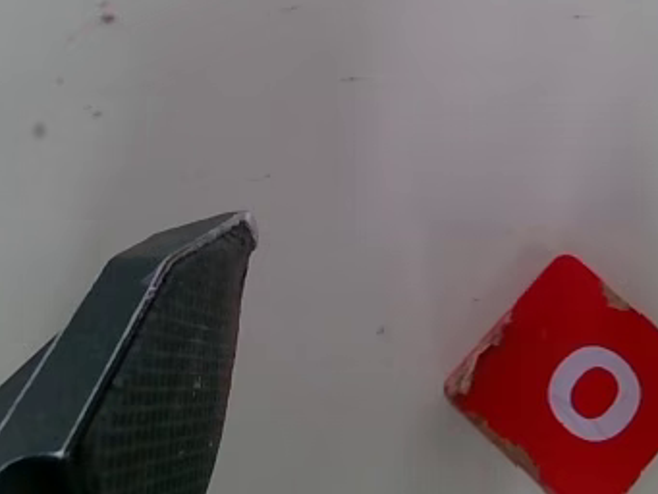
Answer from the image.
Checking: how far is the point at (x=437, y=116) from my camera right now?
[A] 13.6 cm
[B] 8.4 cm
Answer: A
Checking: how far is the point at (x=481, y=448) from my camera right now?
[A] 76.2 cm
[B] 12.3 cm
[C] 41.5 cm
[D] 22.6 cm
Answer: B
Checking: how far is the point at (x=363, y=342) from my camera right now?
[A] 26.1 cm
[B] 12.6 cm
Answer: B
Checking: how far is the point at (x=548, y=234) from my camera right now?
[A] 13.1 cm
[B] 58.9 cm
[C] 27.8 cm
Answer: A
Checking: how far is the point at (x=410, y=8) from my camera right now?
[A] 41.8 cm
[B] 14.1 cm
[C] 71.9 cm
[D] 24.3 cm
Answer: B
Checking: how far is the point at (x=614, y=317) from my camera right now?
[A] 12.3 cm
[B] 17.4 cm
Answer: A
